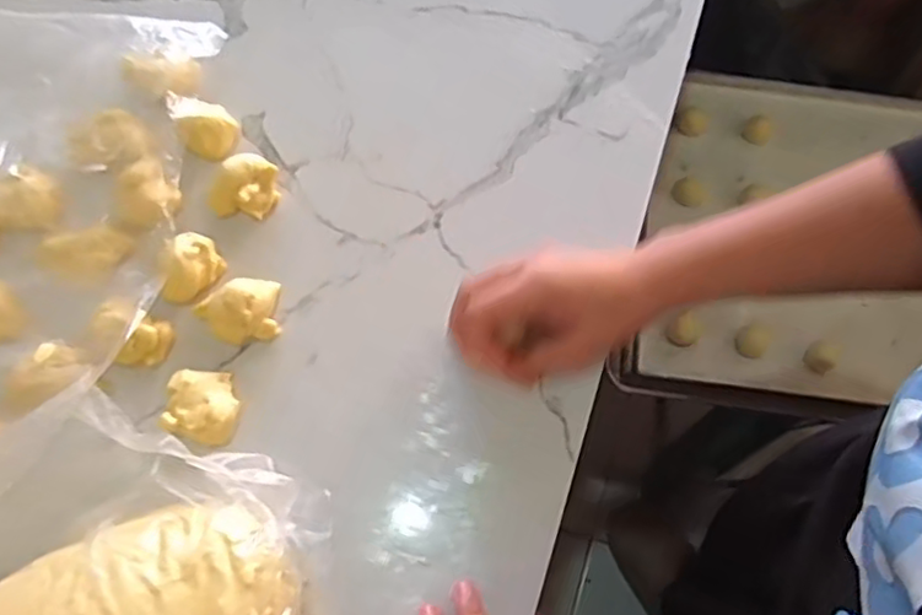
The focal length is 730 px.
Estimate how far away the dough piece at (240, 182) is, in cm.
48.0
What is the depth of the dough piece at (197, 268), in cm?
45.7
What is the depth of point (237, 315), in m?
0.432
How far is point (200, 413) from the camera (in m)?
0.416
